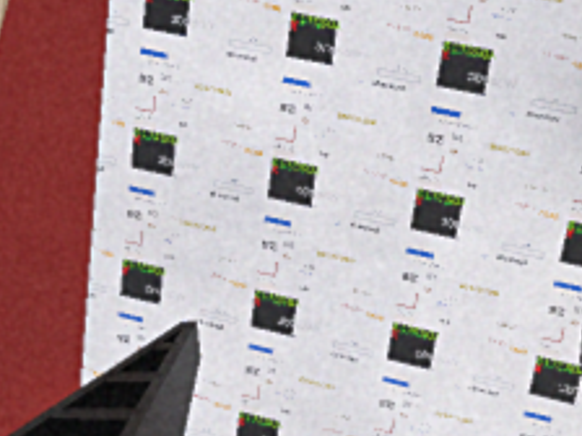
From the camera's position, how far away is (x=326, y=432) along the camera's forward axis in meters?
0.338

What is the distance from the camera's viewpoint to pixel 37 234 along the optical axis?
342 mm

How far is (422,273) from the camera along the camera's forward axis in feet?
0.997

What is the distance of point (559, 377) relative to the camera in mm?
304

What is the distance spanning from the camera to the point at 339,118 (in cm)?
29.2

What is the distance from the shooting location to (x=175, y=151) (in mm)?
314
